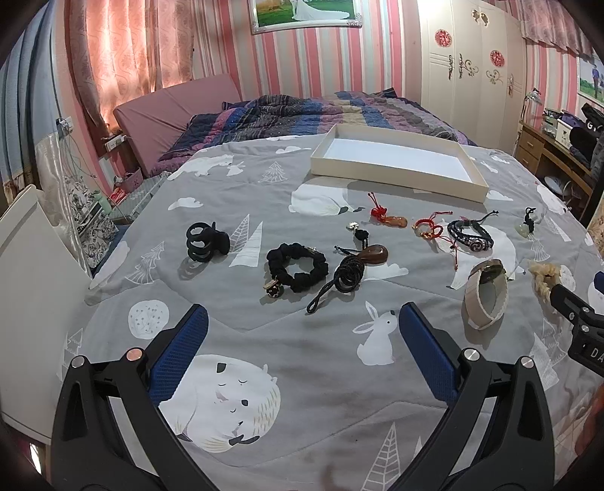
How much distance separates the camera from the surface at (228, 133)? Answer: approximately 1.414 m
How much distance separates the camera from the grey patterned bedspread at (302, 358)? Answer: approximately 0.180 m
How much distance separates the camera from the pink headboard cushion at (169, 112)? Answer: approximately 1.431 m
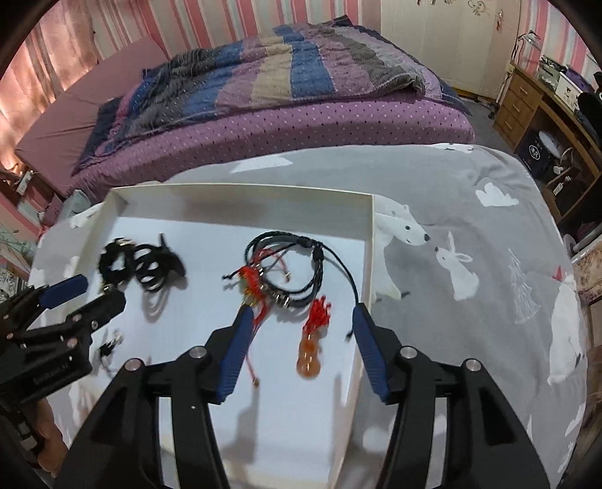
How much distance separates the camera from the surface at (225, 105)? Answer: approximately 0.769 m
How much distance separates the camera from the tray at (241, 192)? Answer: approximately 0.204 m
How much distance separates the camera from the orange gourd pendant at (310, 357)? Answer: approximately 0.158 m
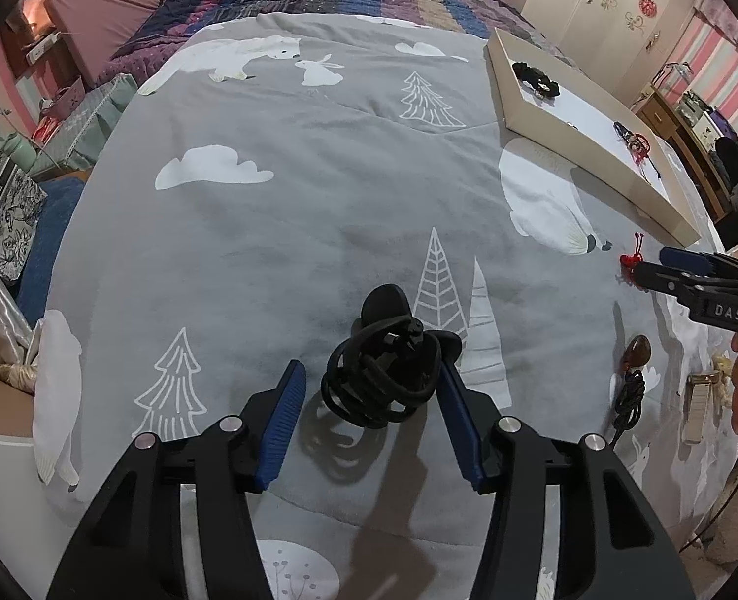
How much distance separates the camera from the grey printed bedspread at (282, 214)? Answer: approximately 0.149 m
How much distance separates the camera from the surface at (249, 143)? Answer: approximately 0.163 m
How much distance separates the camera from the surface at (169, 186)? Answer: approximately 0.145 m
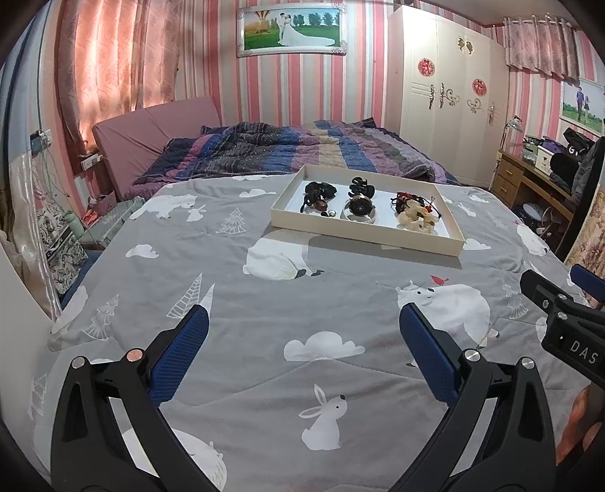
How much distance separates the camera from the cream scrunchie at (416, 220)? Answer: approximately 0.401 m
How much distance separates the camera from the surface at (258, 281)? Answer: approximately 0.294 m
How much distance separates the camera from the surface at (268, 89)? Answer: approximately 2.481 m
